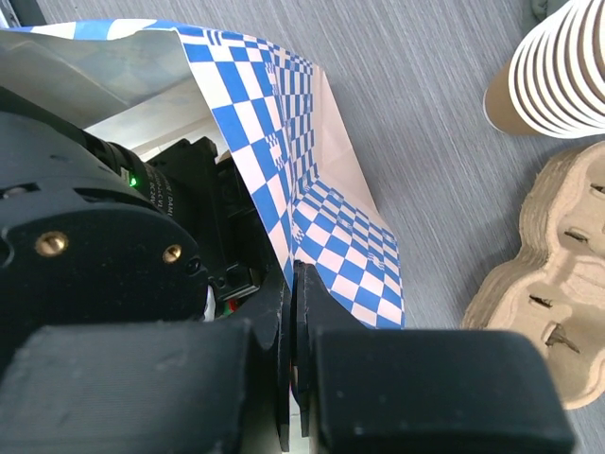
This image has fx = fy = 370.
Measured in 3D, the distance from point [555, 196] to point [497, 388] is 0.31 m.
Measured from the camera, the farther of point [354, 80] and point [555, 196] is point [354, 80].
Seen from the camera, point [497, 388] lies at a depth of 0.03 m.
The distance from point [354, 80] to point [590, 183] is 0.23 m.
